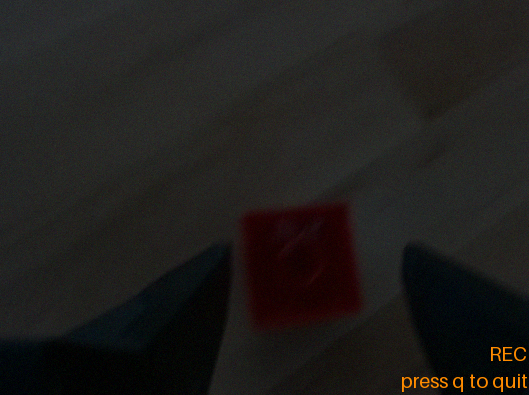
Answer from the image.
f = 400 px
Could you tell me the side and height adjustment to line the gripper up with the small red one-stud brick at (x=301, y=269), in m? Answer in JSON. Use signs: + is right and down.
{"right_m": -0.006, "down_m": 0.004}

